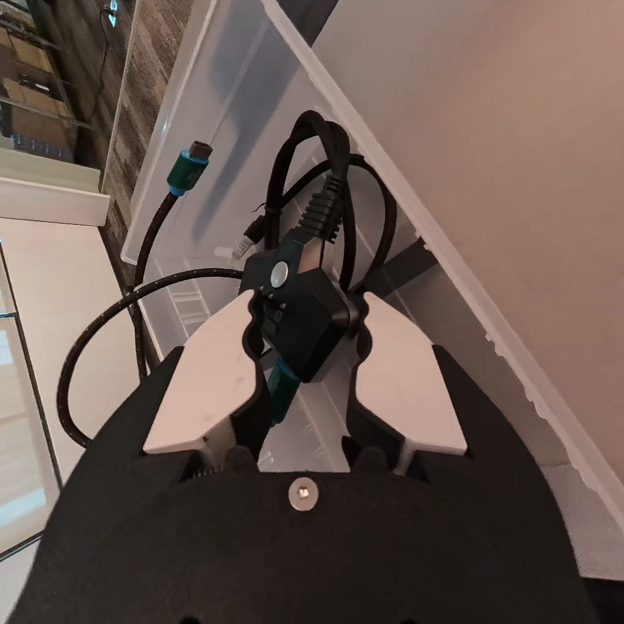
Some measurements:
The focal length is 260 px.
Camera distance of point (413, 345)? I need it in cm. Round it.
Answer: 9 centimetres
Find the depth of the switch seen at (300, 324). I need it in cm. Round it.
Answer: 12 centimetres
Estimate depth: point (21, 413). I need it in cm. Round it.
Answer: 180 centimetres
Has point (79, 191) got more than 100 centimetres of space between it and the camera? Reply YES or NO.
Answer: YES
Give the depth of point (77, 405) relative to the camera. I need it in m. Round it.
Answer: 1.96 metres
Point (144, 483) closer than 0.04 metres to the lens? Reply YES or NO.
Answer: NO
